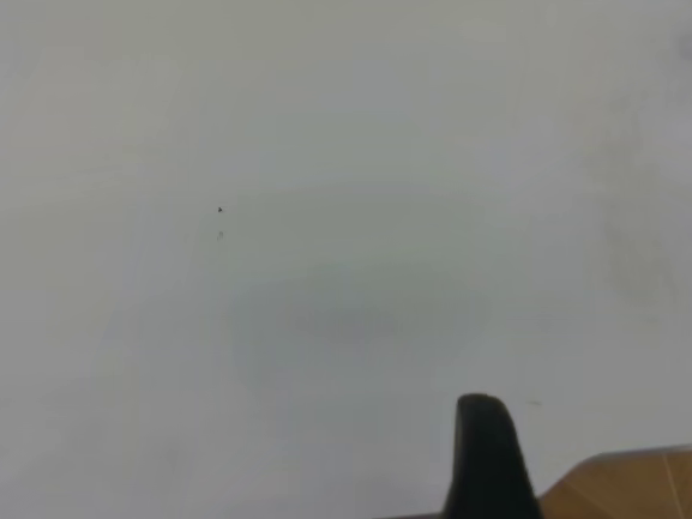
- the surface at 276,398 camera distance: 18.7 in.
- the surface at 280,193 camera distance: 21.4 in.
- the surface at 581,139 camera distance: 21.5 in.
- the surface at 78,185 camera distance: 21.9 in.
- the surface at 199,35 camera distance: 24.1 in.
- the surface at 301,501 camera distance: 17.6 in.
